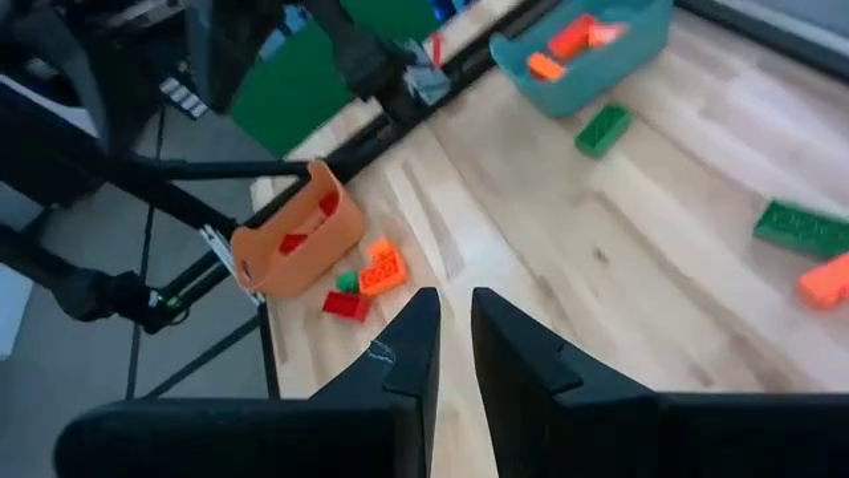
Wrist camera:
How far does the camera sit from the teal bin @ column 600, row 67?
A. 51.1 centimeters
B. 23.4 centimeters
A
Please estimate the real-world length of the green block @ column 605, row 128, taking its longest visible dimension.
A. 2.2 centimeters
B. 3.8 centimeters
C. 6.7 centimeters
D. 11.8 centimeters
C
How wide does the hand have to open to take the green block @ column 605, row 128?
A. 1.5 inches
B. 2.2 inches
A
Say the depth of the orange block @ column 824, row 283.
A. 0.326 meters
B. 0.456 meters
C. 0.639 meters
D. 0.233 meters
A
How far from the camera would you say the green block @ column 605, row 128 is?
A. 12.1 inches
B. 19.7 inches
B
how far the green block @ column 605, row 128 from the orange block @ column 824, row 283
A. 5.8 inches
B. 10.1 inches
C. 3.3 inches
B
